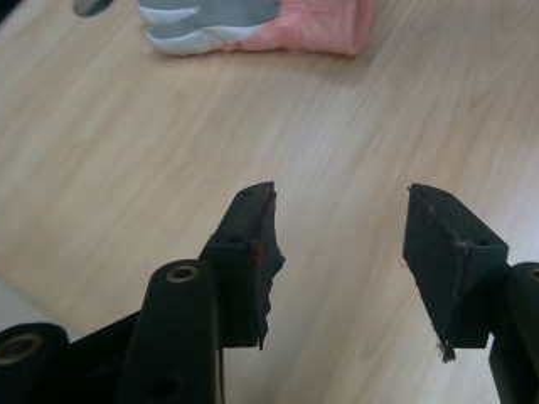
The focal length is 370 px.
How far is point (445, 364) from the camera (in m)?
0.206
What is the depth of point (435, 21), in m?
0.296
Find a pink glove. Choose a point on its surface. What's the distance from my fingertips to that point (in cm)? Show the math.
Where the fingertips would meet: pixel (339, 226), depth ≈ 11.4 cm
Pink glove: pixel (202, 26), depth ≈ 29.5 cm
Forward = object depth − fingertip depth = 29.5 − 11.4 = 18.1 cm
Right of the fingertips ≈ -9.5 cm
Down from the fingertips ≈ -15.1 cm
Distance = √(forward² + right² + down²) = √(18.1² + (-9.5)² + (-15.1)²) = 25.4 cm
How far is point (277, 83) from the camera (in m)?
0.299
